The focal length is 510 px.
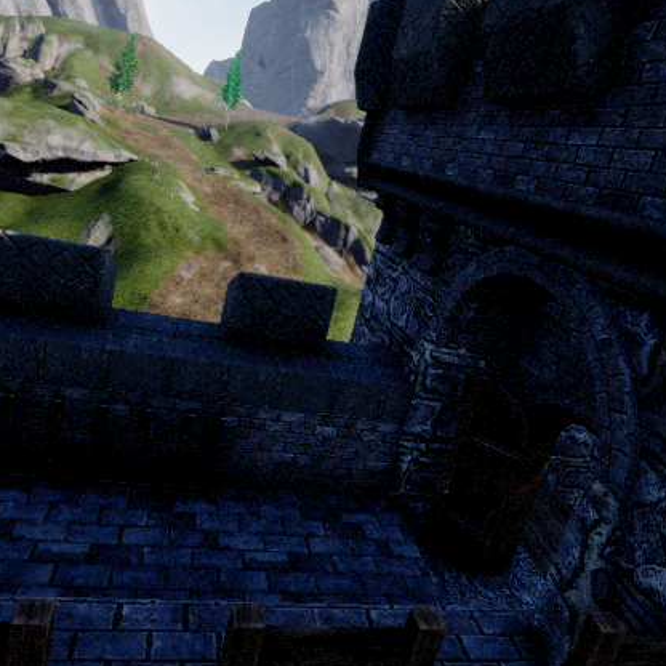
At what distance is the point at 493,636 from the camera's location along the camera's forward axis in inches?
178

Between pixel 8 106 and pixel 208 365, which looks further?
pixel 8 106

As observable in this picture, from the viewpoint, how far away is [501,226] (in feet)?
16.7

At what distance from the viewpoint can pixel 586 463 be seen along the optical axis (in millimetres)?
10517

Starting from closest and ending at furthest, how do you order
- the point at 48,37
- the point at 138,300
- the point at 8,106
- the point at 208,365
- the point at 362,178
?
the point at 208,365, the point at 362,178, the point at 138,300, the point at 8,106, the point at 48,37

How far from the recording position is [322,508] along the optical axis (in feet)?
23.1

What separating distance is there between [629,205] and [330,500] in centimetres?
520

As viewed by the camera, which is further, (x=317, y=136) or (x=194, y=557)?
(x=317, y=136)

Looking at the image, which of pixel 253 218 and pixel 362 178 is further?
pixel 253 218

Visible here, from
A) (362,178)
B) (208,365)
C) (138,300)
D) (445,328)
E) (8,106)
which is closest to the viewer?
(208,365)

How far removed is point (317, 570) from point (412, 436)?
6.96 ft

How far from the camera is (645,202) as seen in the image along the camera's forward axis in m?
3.46

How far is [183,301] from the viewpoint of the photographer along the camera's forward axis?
32021 mm

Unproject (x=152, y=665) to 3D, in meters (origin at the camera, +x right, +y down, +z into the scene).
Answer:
(-1.17, 2.09, 3.54)

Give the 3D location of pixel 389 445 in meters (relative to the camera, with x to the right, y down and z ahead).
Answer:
(0.75, 1.48, 7.30)

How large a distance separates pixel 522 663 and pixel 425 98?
5.78 m

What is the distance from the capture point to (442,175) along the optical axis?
6100mm

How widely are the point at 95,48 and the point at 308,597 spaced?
87.9m

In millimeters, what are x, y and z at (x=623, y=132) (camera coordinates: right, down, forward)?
(2097, -1469, 3666)

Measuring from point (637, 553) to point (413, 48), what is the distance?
573cm

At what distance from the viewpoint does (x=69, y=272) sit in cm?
602

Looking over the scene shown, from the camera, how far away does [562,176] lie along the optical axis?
13.9 ft

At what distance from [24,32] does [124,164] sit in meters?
39.1
